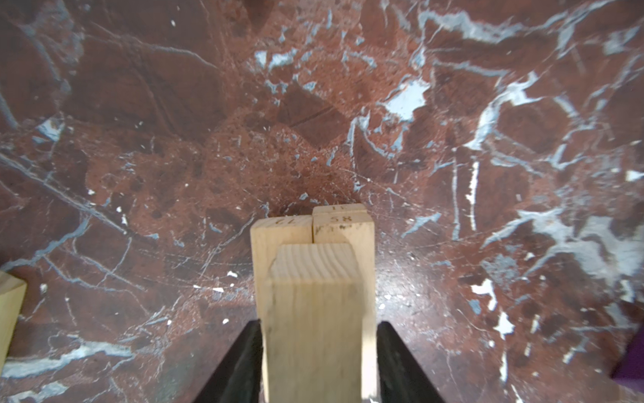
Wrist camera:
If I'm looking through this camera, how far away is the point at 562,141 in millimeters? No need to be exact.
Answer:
about 124mm
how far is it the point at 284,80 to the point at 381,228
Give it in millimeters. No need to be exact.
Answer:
about 83mm
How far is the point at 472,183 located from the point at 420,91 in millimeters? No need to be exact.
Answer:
about 50mm
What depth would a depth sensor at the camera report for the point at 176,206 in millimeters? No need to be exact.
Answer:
about 131mm
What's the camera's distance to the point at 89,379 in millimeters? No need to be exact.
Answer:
about 150mm
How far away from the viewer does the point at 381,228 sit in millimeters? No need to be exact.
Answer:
about 132mm
